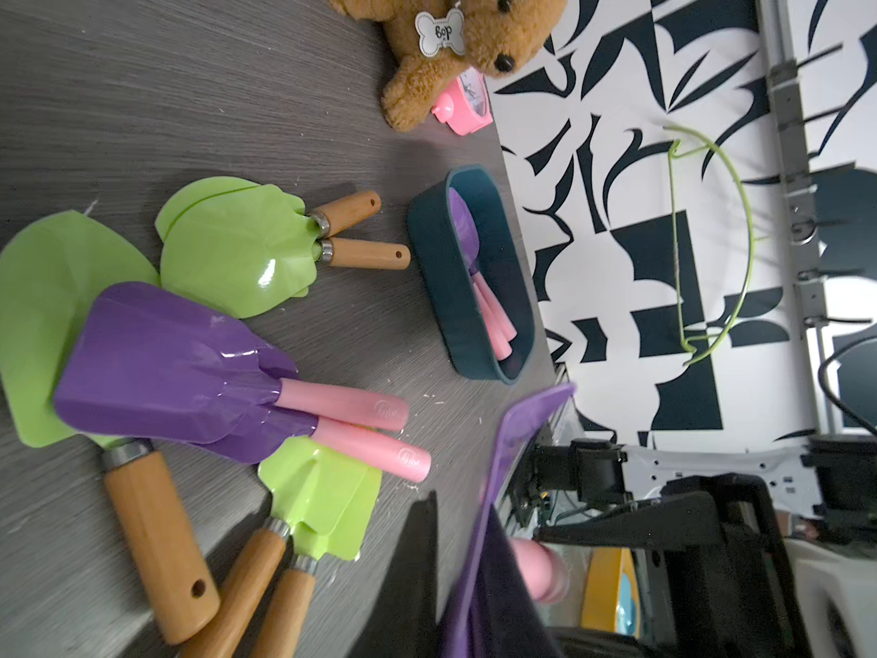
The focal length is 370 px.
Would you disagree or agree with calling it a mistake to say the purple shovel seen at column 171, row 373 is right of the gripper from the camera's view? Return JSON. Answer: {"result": "agree"}
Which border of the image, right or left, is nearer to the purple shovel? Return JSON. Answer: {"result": "left"}
